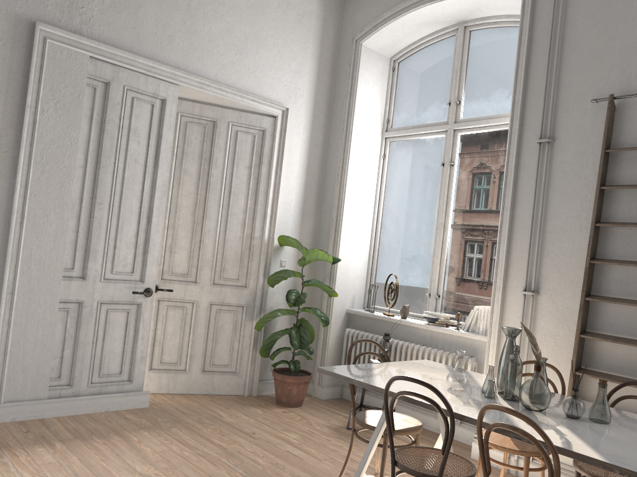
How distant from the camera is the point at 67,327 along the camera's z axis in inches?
170

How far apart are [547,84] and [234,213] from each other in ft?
9.84

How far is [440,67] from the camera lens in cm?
564

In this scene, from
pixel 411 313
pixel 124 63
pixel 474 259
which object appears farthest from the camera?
pixel 411 313

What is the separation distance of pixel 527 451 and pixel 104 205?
11.6 feet

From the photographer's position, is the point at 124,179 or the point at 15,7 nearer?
the point at 15,7

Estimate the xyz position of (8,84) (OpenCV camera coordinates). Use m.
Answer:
(-2.21, -1.14, 3.94)

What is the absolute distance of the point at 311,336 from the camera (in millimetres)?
5573

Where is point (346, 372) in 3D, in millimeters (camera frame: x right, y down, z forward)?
(169, 775, 3289)

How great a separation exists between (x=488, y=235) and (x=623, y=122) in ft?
5.12

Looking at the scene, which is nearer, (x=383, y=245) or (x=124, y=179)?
(x=124, y=179)

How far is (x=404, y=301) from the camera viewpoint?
18.6ft

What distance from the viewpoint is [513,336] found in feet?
10.5

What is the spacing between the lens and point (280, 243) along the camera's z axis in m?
5.58

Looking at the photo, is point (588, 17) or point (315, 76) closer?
point (588, 17)

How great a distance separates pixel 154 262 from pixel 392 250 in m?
2.46

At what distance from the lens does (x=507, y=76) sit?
5061mm

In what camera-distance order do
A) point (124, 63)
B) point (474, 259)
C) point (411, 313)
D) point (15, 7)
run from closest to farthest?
point (15, 7), point (124, 63), point (474, 259), point (411, 313)

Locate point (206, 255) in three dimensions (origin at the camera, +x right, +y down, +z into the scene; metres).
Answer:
(-1.08, 0.12, 5.35)

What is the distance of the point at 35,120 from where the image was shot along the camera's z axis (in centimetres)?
406

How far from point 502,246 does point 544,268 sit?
37 centimetres

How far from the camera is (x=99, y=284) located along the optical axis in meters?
4.46

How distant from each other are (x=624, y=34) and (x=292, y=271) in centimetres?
335
